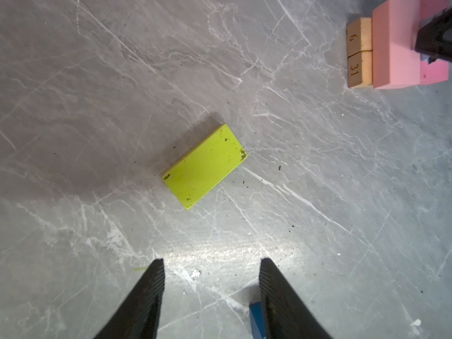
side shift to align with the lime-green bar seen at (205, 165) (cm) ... 0.4 to the left
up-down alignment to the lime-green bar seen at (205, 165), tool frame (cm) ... 1.5 up
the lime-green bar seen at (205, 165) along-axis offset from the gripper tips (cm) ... 6.9
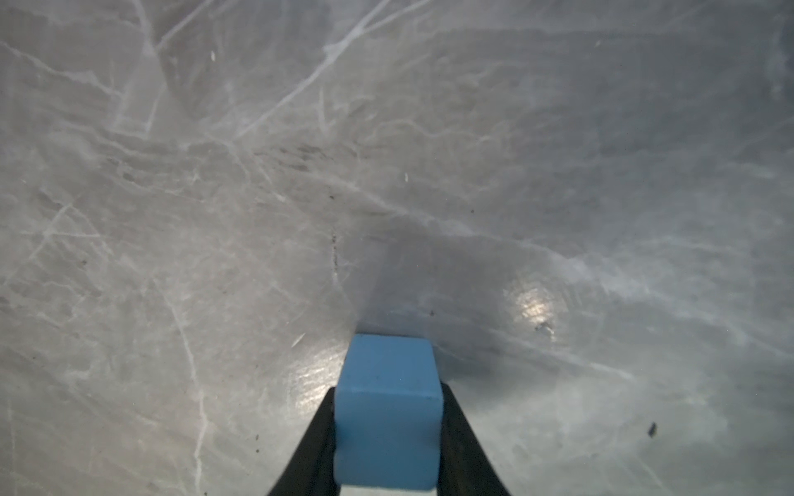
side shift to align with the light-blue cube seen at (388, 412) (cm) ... 0.1 to the right
